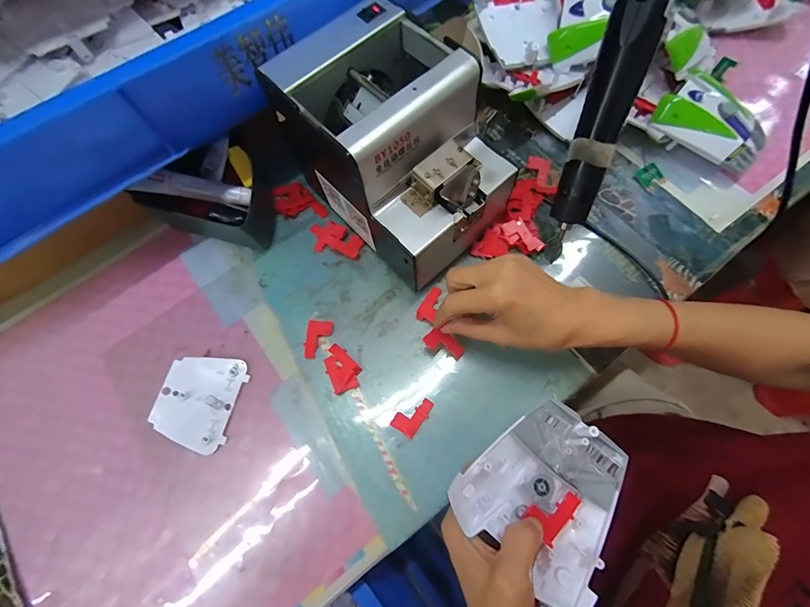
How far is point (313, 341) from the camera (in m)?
0.34
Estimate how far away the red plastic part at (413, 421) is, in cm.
31.4
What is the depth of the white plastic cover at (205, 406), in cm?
32.7
